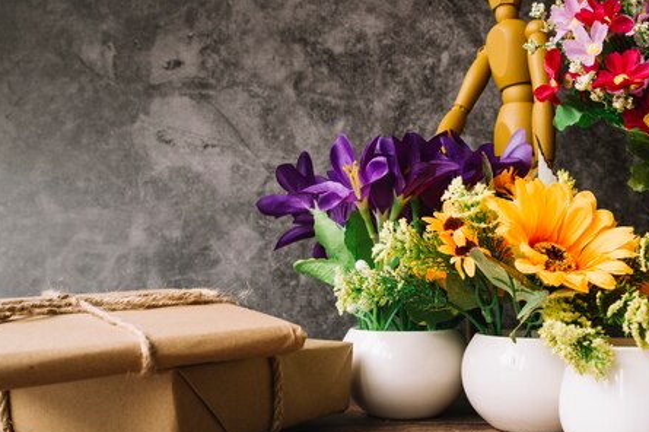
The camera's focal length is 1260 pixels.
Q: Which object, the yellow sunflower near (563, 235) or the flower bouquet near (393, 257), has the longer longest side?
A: The flower bouquet
